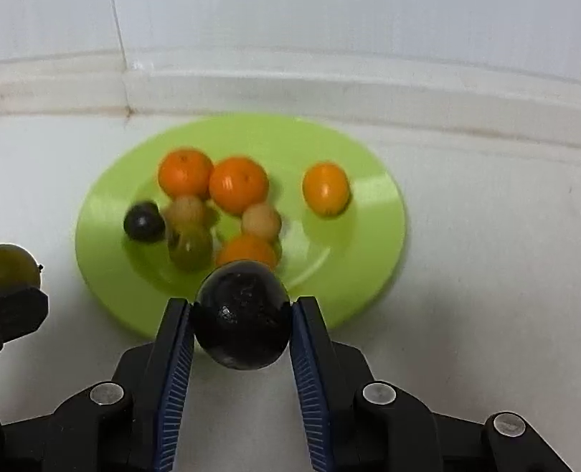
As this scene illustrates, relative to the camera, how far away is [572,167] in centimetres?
34.1

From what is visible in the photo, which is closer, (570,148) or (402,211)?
(402,211)

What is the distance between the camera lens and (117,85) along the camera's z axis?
37.9 centimetres

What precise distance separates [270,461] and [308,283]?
0.334 ft

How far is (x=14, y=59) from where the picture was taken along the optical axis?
0.378m

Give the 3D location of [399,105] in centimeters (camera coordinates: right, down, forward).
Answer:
(9.6, -11.0, 36.3)

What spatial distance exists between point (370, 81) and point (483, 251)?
170 millimetres

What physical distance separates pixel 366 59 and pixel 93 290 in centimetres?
27.8

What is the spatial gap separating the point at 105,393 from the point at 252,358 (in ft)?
0.146

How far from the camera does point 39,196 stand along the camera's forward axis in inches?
12.43

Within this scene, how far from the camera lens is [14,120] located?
0.401 metres

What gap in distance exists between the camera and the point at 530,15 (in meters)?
0.297

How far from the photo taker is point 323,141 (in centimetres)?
33.1

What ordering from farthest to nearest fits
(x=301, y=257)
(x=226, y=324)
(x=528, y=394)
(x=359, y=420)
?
1. (x=301, y=257)
2. (x=528, y=394)
3. (x=226, y=324)
4. (x=359, y=420)

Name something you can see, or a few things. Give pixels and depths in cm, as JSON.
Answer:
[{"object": "white bench", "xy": [522, 308], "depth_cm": 24.6}, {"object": "dark fruit", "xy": [242, 323], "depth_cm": 10.9}]

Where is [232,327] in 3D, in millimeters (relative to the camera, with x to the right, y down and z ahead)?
(-14, 23, 109)

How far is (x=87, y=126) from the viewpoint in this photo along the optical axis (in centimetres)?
38.6

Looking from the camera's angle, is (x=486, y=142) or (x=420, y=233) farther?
(x=486, y=142)
